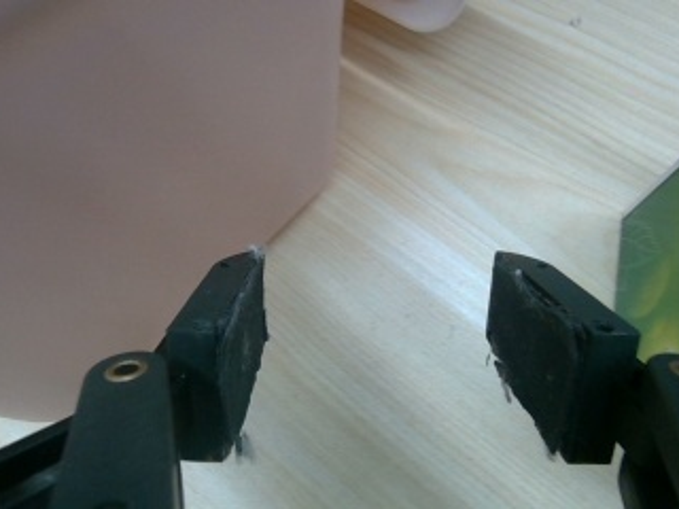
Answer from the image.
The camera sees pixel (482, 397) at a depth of 159 mm.
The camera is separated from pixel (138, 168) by 99 mm.
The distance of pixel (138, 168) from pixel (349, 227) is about 101 mm.
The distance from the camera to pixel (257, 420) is 154 mm.
